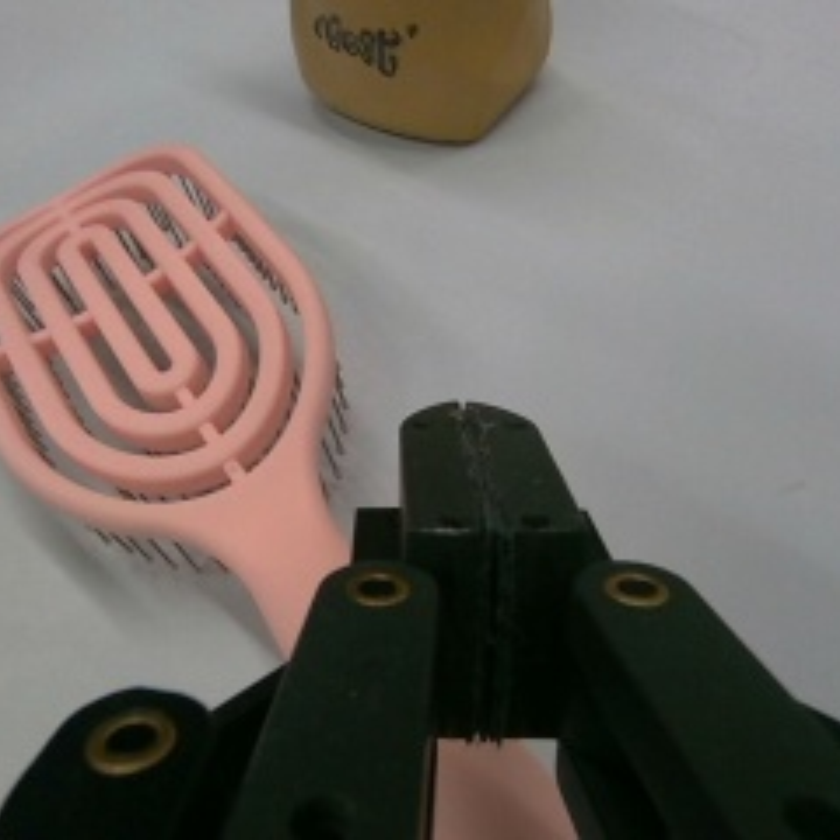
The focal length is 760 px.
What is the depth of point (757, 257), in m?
0.202
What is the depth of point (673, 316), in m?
0.193
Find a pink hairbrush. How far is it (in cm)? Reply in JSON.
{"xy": [134, 313], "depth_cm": 17.3}
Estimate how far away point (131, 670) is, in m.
0.151
